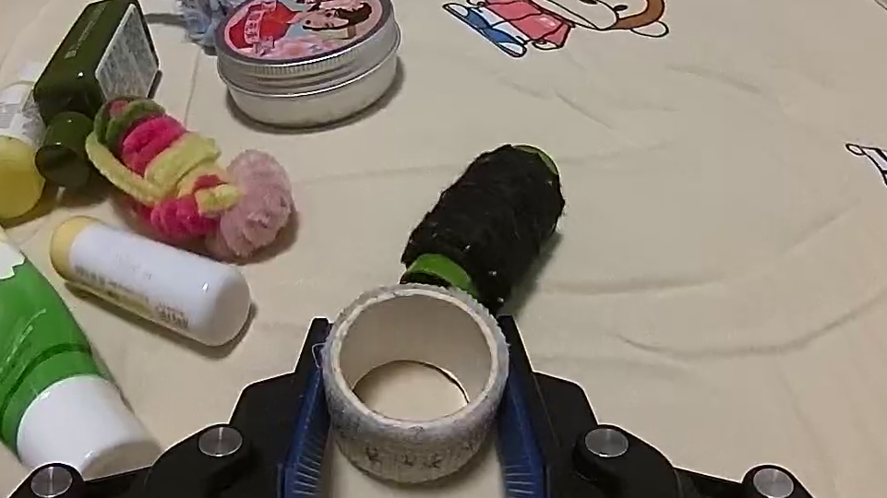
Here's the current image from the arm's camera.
Is it wrong to say that the small yellow bottle seen at x=0, y=176 sits right of the tape roll from the camera's point of view?
Yes.
Measuring distance in pixels from the image's bottom edge, which of the tape roll or the small yellow bottle seen at x=0, y=176 is closer?
The tape roll.
With scissors working down from the picture's top, which of the small yellow bottle seen at x=0, y=176 or the tape roll do they reach first?
The small yellow bottle.
Pulling the small yellow bottle seen at x=0, y=176 to centre it in the picture: is the leading edge its left or right side?
Right.
